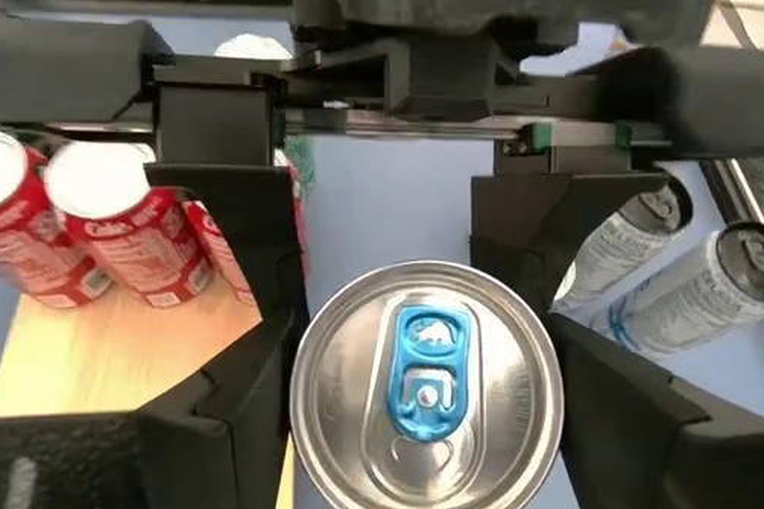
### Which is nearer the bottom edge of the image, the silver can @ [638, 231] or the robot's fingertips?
The robot's fingertips.

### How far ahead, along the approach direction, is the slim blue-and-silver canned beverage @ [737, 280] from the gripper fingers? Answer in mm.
Approx. 159mm.

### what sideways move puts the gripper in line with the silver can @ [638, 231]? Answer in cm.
14.2cm right.

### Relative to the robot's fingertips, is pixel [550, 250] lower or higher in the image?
Higher.

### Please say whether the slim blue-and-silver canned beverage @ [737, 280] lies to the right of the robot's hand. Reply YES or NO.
YES.

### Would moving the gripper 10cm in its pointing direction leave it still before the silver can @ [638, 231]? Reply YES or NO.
YES.

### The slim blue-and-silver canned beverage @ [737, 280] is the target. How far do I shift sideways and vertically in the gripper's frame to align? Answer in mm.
195mm right, then 59mm down.

